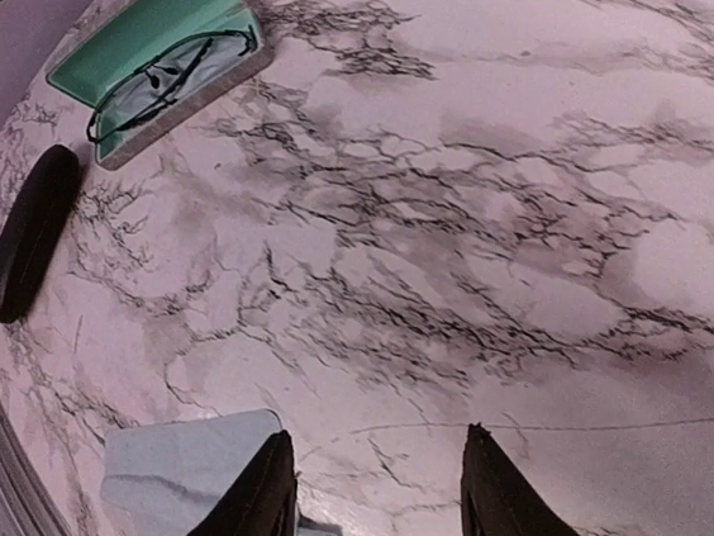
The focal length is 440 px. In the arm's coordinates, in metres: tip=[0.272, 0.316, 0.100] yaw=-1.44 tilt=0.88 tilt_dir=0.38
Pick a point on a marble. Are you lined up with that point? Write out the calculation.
Marble: at (491, 198)
Spot straight below the gripper: (437, 429)
Gap right in the picture ≈ 0.032 m
Gap up in the picture ≈ 0.105 m
Picture right, in the arm's axes = (cos(yaw), sin(yaw)) = (cos(-1.44), sin(-1.44)) = (0.130, -0.991)
Picture up, in the arm's axes = (-sin(yaw), cos(yaw)) = (0.991, 0.130)
Move = gap right * picture right + gap up * picture up = 0.032 * (0.130, -0.991) + 0.105 * (0.991, 0.130) = (0.108, -0.018) m
New position = tip + move = (0.272, 0.316) + (0.108, -0.018) = (0.380, 0.298) m
Length of the move = sqrt(0.108^2 + (-0.018)^2) = 0.109 m
Lined up (within 0.02 m)? 0.109 >= 0.02, so no
